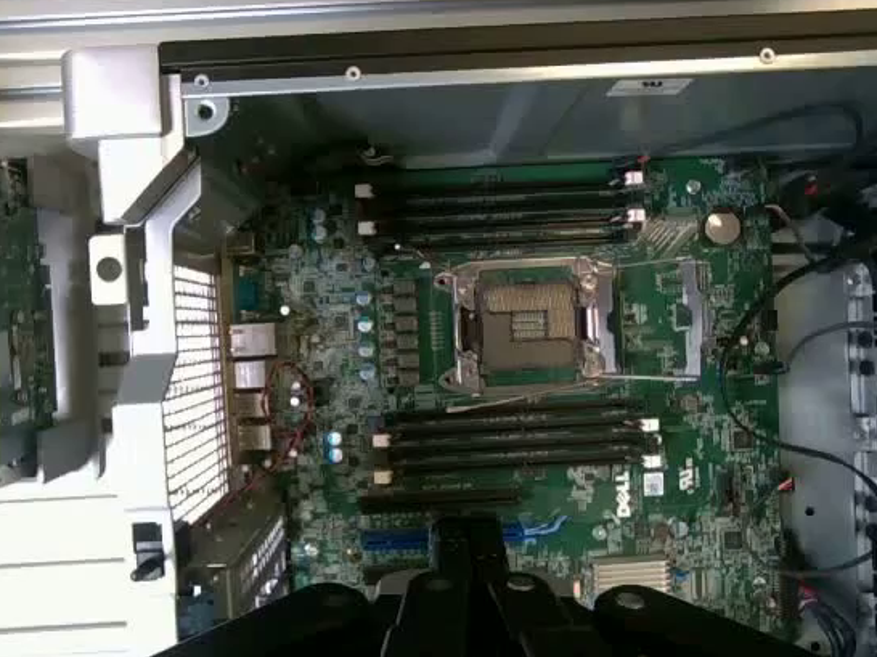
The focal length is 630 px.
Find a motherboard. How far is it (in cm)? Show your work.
Pixel: (481, 339)
Opposite edges: (496, 167), (508, 547)
Size in the image = sqrt((508 - 496)**2 + (547 - 167)**2) = 380 px
Actual size ~ 21.4 cm
Depth = focal length * actual size / size in the image = 630 * 21.4 / 380 = 35.5 cm
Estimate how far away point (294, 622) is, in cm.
9.3
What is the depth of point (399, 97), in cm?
22.6
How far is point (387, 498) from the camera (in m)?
0.358
